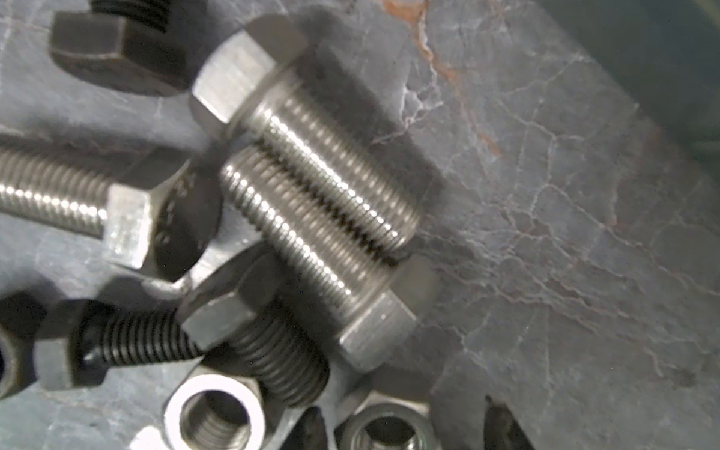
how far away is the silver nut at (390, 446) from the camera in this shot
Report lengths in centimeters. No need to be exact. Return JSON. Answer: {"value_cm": 11}
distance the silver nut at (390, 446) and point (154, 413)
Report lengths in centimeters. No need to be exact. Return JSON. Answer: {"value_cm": 6}
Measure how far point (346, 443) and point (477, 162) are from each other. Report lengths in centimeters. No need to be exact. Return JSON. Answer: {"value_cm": 7}
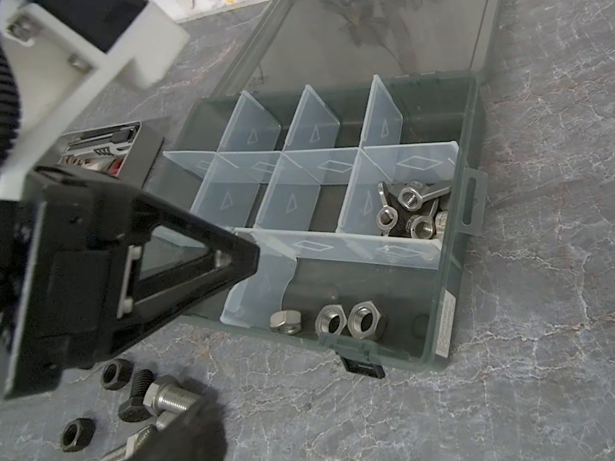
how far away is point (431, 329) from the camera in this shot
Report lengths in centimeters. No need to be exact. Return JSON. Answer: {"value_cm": 23}
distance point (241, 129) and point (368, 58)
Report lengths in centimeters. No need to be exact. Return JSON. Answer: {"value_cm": 14}
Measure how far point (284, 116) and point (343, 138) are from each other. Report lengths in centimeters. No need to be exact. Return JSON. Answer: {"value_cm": 7}
